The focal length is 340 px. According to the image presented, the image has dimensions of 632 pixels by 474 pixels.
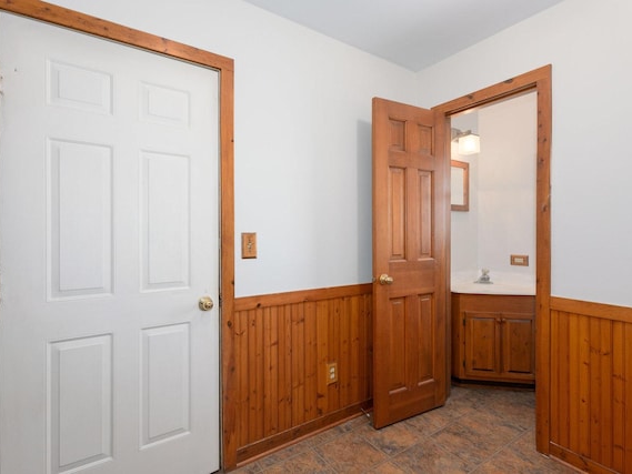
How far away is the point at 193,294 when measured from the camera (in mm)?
1732

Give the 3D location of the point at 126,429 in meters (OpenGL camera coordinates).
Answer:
(-0.87, -0.88, -1.56)

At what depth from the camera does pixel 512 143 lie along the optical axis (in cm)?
322

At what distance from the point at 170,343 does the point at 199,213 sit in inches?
25.9

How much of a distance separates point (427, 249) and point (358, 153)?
83cm

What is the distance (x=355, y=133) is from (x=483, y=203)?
5.94ft

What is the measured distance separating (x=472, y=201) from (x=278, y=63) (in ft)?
7.96

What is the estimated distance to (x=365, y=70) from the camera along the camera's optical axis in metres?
2.40

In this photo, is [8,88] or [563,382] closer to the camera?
[8,88]

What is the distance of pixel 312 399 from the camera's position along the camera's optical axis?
2.13 meters

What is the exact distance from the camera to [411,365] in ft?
7.68

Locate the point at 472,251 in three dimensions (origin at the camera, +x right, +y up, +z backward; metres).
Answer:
(1.59, -0.15, -3.44)

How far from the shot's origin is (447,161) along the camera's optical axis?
2.52 metres

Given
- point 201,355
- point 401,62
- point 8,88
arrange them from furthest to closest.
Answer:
point 401,62, point 201,355, point 8,88

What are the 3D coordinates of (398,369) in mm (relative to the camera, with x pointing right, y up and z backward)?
(551, -887, -2282)

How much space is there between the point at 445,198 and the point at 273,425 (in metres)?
1.91

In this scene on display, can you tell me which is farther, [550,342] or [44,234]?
[550,342]

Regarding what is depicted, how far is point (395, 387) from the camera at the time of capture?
7.44 ft

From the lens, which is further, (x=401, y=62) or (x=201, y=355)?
(x=401, y=62)

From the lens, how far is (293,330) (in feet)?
6.77

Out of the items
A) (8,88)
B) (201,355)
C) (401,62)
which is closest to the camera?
(8,88)

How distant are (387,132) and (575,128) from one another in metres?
1.01

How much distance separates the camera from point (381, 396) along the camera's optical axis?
2.18 meters
